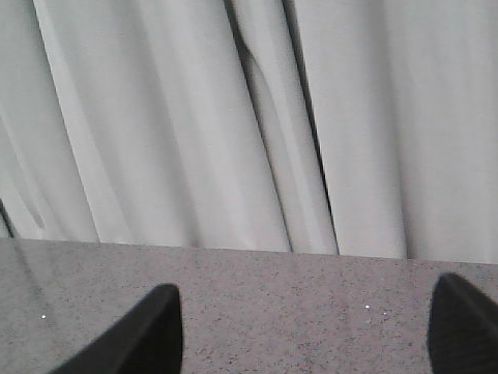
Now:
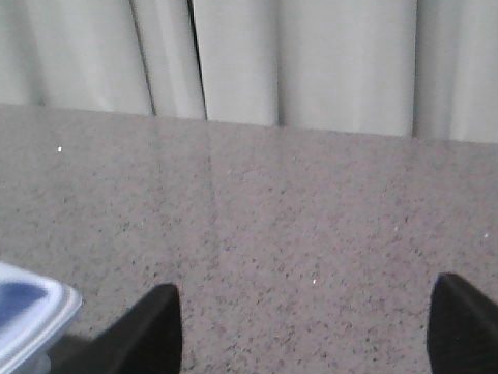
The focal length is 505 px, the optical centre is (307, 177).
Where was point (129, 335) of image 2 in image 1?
on the gripper
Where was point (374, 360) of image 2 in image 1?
out of view
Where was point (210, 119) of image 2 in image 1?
[342, 254]
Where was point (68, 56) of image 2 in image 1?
[218, 205]
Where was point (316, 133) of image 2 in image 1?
[446, 267]
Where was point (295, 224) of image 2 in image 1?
out of view
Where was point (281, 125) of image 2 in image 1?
[410, 258]
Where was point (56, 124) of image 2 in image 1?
[211, 268]
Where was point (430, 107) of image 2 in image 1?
out of view
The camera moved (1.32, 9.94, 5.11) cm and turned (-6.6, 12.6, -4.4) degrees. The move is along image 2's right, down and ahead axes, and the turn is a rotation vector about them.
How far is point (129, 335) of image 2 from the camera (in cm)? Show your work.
In image 1: it moves with the camera, so can't triangulate
Estimated depth ~ 8.9 cm
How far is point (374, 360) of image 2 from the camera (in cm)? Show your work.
In image 1: out of view, so can't triangulate
Estimated depth ~ 30.8 cm
